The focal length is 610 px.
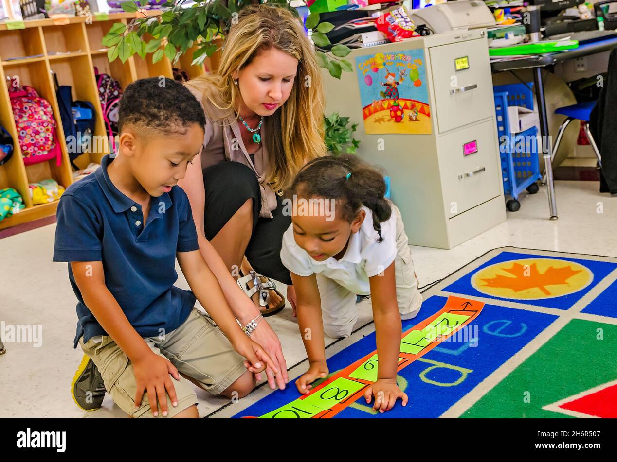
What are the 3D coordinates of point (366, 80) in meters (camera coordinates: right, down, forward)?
(0.22, -0.57, 2.29)

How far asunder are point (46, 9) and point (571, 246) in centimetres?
320

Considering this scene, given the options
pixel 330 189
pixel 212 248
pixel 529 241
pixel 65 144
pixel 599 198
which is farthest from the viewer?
pixel 65 144

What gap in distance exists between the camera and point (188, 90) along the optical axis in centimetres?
124

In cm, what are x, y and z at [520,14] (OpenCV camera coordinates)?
(101, -103, 290)

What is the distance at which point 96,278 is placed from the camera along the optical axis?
1187 mm

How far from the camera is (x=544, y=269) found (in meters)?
1.86

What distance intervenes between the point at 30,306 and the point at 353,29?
5.16 feet

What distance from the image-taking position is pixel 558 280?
1.77 metres

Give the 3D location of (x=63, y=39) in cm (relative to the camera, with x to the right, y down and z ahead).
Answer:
(-156, -122, 388)

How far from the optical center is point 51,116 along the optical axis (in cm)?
355

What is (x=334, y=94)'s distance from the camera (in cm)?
245

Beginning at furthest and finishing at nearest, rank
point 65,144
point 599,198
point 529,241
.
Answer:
point 65,144 > point 599,198 > point 529,241

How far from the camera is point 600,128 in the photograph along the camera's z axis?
2531 millimetres

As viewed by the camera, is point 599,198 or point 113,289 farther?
point 599,198

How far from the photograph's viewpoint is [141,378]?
1.18 m

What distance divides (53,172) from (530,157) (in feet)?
9.12

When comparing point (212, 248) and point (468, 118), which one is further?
point (468, 118)

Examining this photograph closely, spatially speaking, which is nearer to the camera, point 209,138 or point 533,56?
point 209,138

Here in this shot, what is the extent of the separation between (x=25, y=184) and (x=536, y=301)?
9.37 ft

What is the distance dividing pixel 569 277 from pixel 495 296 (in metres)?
0.25

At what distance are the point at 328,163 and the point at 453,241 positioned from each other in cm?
109

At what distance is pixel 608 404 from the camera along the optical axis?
3.77 ft
